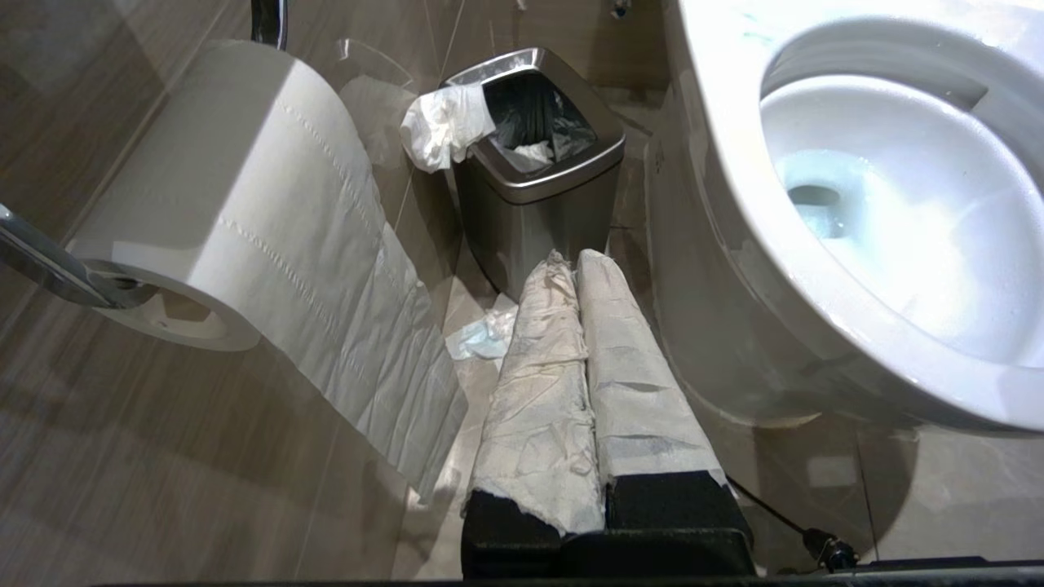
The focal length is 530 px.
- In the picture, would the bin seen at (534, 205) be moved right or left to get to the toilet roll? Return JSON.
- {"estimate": "left"}
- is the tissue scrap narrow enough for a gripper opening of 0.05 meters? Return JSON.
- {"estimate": false}
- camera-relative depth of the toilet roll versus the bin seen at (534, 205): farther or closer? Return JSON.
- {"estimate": "closer"}
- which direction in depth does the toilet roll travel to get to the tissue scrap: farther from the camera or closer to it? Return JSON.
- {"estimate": "farther"}
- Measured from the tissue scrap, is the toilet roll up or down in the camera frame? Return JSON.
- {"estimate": "down"}
